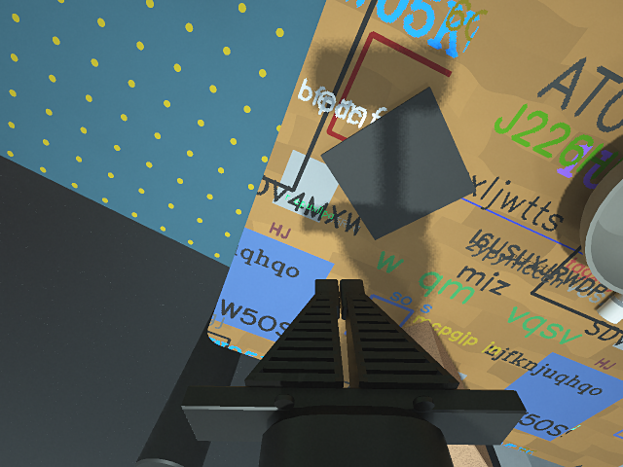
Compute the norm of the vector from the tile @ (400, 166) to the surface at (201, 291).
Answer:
42.8 inches
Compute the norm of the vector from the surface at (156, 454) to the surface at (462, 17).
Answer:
22.2 inches
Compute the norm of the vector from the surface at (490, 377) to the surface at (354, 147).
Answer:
10.4 inches
